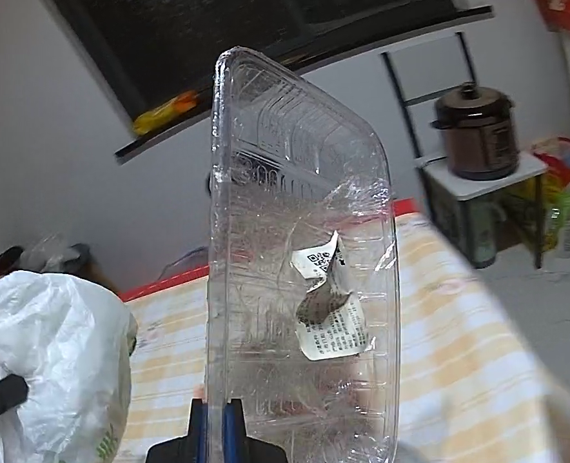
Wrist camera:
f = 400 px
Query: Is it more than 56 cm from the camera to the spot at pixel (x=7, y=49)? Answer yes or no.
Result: Yes.
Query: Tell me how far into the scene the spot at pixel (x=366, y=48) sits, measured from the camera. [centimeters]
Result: 131.8
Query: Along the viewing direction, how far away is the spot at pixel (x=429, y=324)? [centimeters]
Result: 40.9
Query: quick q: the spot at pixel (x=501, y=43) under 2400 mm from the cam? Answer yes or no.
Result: Yes.
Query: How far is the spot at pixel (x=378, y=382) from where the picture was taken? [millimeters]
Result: 172
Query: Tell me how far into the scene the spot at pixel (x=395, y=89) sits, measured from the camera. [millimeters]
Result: 1387
